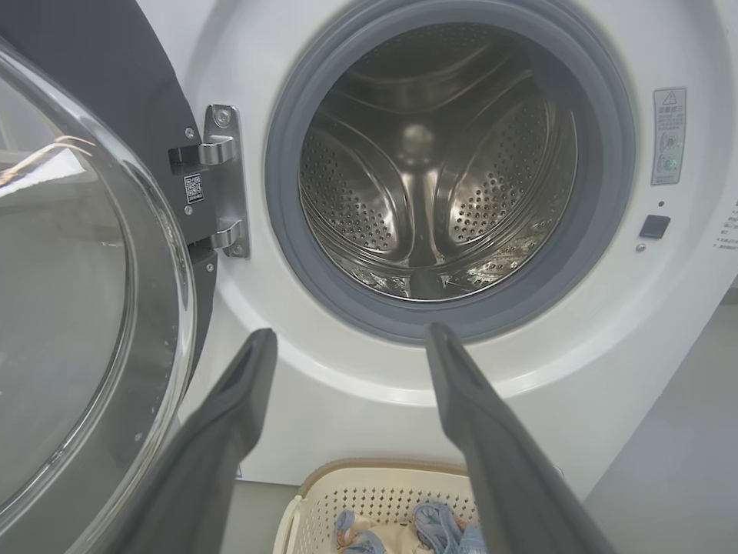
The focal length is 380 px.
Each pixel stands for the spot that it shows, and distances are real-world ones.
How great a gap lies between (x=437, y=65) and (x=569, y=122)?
0.273 meters

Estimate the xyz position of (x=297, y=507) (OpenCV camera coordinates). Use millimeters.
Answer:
(-76, 245, 406)

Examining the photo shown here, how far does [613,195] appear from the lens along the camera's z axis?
327 mm

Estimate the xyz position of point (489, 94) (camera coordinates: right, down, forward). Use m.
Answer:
(0.179, -0.272, 0.560)

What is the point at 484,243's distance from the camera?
682 mm

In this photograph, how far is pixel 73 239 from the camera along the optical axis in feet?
0.632

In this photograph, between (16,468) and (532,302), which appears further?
(532,302)

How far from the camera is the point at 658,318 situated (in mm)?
373

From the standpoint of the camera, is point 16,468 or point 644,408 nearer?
point 16,468

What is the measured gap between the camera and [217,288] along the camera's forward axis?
373 millimetres

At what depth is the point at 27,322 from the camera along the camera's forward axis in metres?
0.192

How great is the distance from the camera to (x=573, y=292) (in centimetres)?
38.4

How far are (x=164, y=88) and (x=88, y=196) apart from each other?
89mm

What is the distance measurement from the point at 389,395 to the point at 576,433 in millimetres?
232

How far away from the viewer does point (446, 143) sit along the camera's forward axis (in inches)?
23.84

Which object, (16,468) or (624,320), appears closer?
(16,468)

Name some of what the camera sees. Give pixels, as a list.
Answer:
- open door (8, 307)

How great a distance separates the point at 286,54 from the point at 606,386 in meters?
0.456
